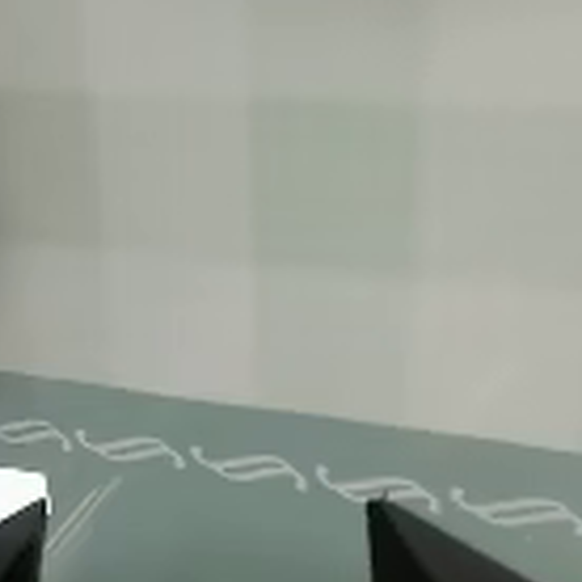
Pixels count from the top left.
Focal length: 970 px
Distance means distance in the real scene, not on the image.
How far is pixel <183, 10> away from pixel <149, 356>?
Around 9.2 cm, point to point.
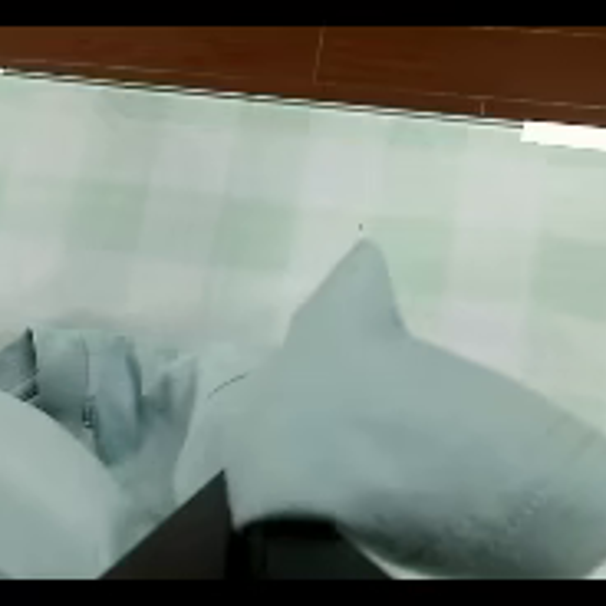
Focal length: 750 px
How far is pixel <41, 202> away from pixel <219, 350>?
Around 12.6 cm, point to point.
